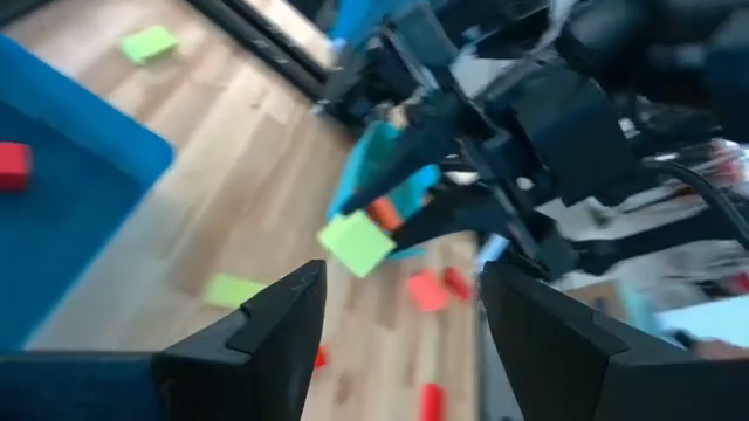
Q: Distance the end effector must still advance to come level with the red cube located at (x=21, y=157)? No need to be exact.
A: It's 199 millimetres.
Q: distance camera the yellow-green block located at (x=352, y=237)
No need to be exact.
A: Around 177 millimetres.
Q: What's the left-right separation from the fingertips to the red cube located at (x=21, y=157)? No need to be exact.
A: 294 millimetres left.
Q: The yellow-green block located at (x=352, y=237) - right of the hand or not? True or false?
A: False.
